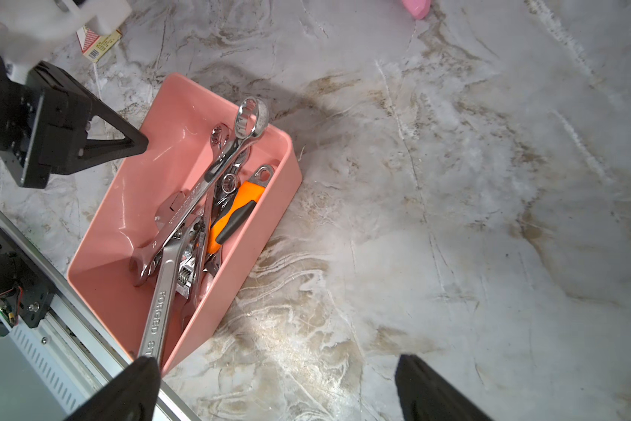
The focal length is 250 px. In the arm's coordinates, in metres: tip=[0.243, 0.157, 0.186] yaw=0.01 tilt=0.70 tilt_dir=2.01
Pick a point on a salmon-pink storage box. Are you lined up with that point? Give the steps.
Salmon-pink storage box: pixel (187, 110)
Where the gripper would land if lowered vertically: (337, 305)
Offset right in the image ≈ -0.149 m
Offset up in the image ≈ 0.196 m
Image right, in the arm's axes = (cos(yaw), sin(yaw)) = (cos(0.01), sin(0.01)) = (1.000, 0.010)
Image up, in the arm's axes = (-sin(yaw), cos(yaw)) = (-0.010, 1.000)
Move = offset right * image right + offset up * image up = -0.149 * (1.000, 0.010) + 0.196 * (-0.010, 1.000) = (-0.151, 0.195) m
Target = tip + move = (0.243, 0.157) + (-0.151, 0.195) = (0.092, 0.352) m
Length of the move = sqrt((-0.151)^2 + 0.195^2) = 0.247 m
Lined up (within 0.02 m)? 0.247 >= 0.02, so no
